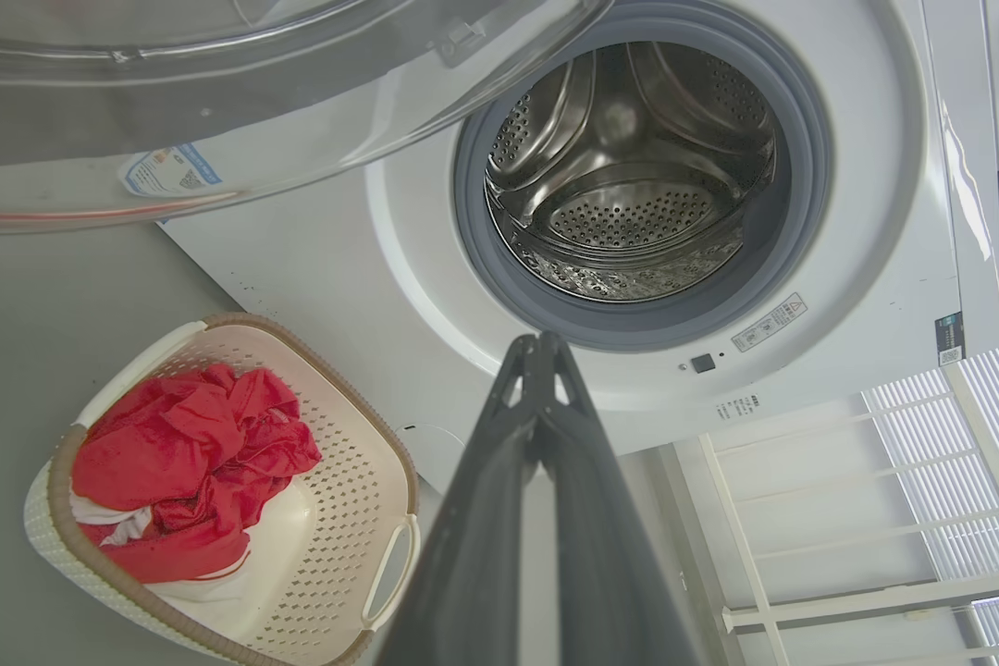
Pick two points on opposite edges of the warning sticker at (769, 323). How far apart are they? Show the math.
True size ≈ 8.2 cm
Edges: (736, 347), (802, 300)
Size in the image = √((802 - 736)² + (347 - 300)²) = 81 px
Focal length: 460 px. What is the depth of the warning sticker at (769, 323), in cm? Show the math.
Distance from the camera = focal length · true size / size in the image = 460 · 8.2 / 81 = 46.6 cm
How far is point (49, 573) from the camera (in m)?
0.351
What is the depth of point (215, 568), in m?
0.396
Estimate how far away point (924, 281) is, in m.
0.415
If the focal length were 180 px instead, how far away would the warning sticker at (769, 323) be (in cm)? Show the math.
Distance from the camera = focal length · true size / size in the image = 180 · 8.2 / 81 = 18.2 cm
